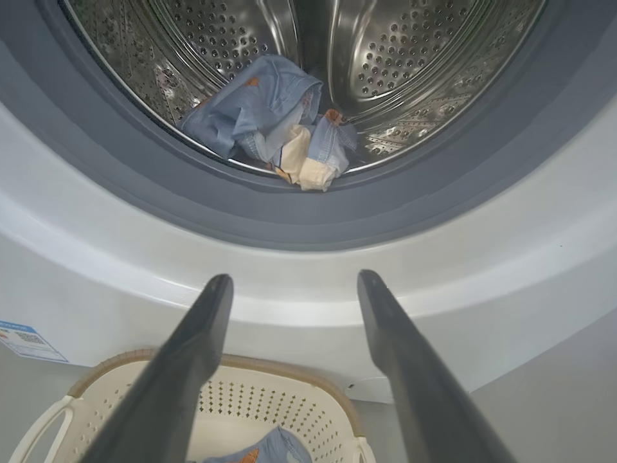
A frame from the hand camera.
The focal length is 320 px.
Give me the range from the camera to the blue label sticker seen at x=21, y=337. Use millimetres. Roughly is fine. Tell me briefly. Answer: 338 mm, roughly.
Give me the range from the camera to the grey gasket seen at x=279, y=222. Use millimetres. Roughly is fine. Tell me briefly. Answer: 217 mm, roughly.
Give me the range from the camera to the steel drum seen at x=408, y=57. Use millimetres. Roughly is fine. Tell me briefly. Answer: 452 mm, roughly.
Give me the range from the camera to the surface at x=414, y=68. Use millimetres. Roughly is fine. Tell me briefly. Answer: 460 mm, roughly.
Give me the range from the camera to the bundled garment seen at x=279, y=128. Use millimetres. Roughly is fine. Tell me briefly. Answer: 270 mm, roughly.
